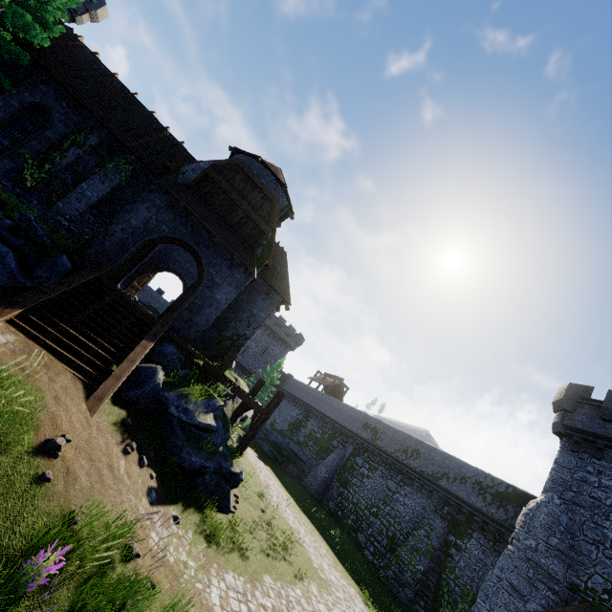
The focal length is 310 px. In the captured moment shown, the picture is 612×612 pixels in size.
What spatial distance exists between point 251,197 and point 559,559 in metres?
24.0

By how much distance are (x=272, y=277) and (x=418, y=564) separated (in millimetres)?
21817

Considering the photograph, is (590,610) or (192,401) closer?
(192,401)

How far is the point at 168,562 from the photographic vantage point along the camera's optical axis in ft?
23.6

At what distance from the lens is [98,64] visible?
57.1ft

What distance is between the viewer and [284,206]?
2194 centimetres

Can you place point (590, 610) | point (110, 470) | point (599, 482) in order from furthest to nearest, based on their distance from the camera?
point (599, 482) > point (590, 610) > point (110, 470)

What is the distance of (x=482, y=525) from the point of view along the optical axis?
20.9m

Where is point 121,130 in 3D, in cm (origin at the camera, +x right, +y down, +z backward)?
(-993, -946, -1650)

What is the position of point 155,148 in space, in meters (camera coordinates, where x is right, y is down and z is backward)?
(-8.68, -9.07, -17.64)

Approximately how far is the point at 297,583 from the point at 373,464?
21.5 meters

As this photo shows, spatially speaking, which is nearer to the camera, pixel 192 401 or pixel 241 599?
pixel 241 599

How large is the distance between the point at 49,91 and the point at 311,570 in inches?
1016

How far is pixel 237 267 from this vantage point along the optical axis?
16.1 metres

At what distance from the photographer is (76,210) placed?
15.5 m

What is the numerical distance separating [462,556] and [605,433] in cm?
1205

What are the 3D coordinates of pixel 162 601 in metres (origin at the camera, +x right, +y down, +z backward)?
(-2.91, 5.96, -6.18)

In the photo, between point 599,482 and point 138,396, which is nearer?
point 138,396

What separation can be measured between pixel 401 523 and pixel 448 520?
4.05 meters

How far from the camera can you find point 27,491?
498 centimetres

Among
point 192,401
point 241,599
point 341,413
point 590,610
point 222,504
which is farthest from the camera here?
point 341,413

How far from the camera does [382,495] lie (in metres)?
27.7

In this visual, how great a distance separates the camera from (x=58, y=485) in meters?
5.48
